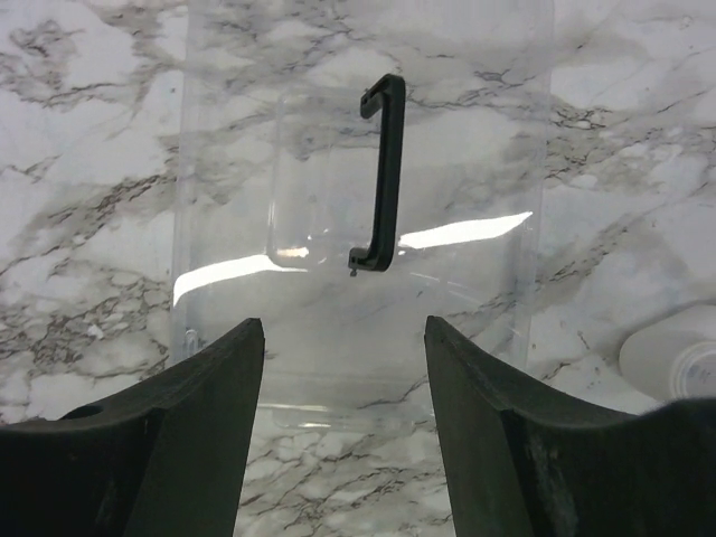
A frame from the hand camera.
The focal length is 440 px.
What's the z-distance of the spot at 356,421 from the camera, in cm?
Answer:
That's 22.6 cm.
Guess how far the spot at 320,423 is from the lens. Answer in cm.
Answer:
It's 22.6 cm away.
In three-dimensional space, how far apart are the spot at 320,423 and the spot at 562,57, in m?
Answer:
approx 0.224 m
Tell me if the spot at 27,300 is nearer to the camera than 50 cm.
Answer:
Yes
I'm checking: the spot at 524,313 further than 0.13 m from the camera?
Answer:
Yes
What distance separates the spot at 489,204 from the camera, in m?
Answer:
Approximately 0.223 m.
